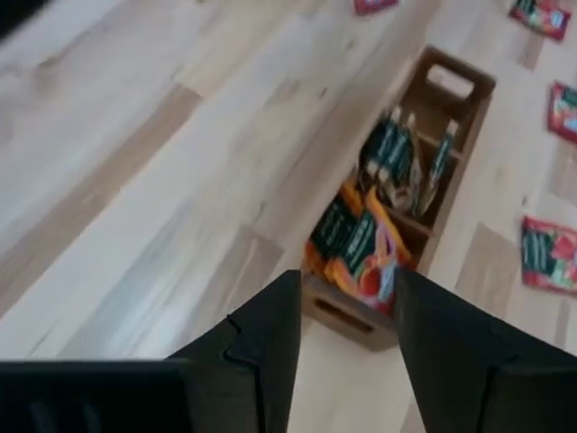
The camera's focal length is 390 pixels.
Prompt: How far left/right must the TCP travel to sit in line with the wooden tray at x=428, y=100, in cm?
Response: right: 9.6 centimeters

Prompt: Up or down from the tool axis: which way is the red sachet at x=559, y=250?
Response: down

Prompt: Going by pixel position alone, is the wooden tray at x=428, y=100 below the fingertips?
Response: no

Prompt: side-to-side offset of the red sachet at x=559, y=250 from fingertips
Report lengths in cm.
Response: right: 20.6 centimeters

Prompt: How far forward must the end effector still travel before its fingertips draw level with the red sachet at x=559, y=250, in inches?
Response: 8.5 inches

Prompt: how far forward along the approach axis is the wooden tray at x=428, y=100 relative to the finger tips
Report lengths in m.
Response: 0.290 meters

